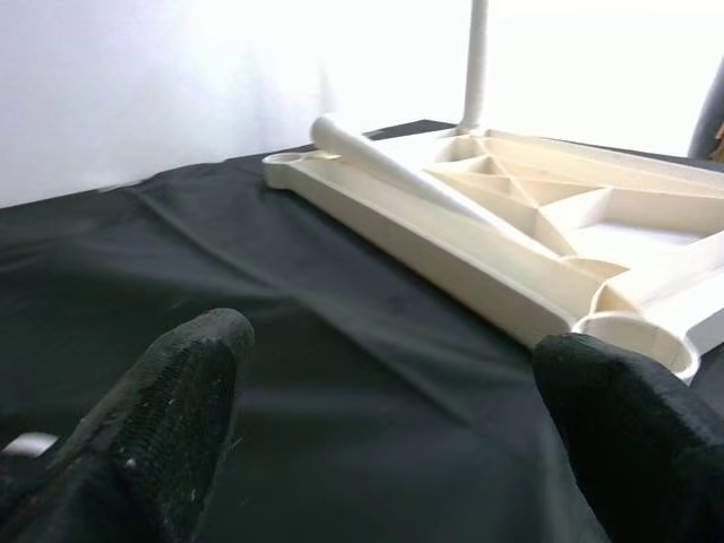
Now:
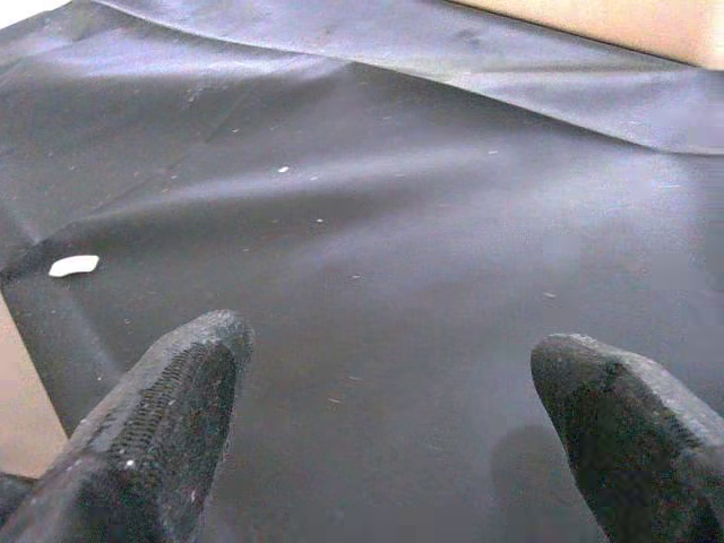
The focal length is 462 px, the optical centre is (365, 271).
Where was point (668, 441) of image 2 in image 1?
on the gripper
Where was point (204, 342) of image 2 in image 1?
on the gripper
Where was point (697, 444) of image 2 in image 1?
on the gripper
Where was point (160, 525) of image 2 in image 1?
on the gripper
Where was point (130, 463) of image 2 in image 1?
on the gripper
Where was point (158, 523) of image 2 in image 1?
on the gripper
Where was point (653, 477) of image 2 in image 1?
on the gripper
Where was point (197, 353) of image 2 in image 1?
on the gripper
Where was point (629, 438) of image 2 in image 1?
on the gripper
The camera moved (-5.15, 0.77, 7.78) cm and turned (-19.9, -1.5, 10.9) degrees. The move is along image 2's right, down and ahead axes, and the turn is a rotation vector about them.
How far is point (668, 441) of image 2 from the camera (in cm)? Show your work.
Match in image 1: it moves with the camera, so can't triangulate
Depth by eye ≈ 6.3 cm
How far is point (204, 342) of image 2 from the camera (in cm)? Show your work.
Match in image 1: it moves with the camera, so can't triangulate
Depth by eye ≈ 8.1 cm
